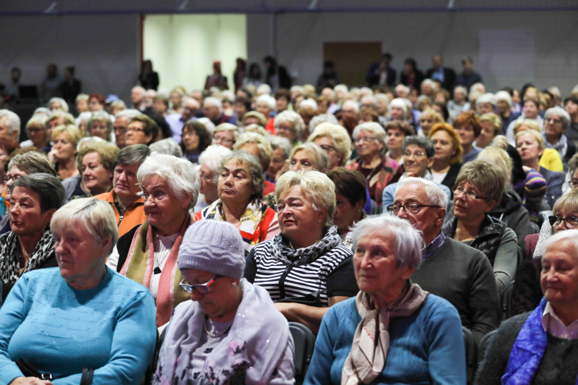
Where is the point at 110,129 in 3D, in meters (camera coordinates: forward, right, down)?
(7.75, -2.10, -0.74)

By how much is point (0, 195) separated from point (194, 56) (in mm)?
15652

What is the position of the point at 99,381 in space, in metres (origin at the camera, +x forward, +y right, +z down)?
(2.50, -0.72, 0.72)

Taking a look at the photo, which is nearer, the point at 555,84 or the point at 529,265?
the point at 529,265

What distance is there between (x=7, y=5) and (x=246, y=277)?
56.8 feet

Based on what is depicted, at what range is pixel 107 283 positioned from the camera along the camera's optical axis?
8.91 feet

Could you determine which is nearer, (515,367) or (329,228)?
(515,367)

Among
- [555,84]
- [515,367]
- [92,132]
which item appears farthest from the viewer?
[555,84]

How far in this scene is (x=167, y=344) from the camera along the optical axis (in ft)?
8.15

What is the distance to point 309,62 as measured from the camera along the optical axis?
17828 mm

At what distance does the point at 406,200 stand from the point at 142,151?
1.92 metres

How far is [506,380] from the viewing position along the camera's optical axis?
7.59ft

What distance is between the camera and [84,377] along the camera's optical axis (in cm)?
250

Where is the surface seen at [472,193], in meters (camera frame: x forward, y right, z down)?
(3.83, 1.06, 0.01)

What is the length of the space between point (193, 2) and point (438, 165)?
42.5 feet

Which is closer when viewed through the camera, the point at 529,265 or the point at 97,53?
the point at 529,265

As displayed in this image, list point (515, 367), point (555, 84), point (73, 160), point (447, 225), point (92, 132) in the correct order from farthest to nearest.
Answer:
point (555, 84), point (92, 132), point (73, 160), point (447, 225), point (515, 367)

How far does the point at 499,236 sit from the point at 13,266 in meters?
2.69

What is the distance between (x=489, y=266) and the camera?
310 centimetres

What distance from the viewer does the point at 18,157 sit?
4.37 meters

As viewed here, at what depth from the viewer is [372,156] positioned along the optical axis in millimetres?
6293

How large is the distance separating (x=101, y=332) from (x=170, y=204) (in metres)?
0.94

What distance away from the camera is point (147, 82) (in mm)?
17531
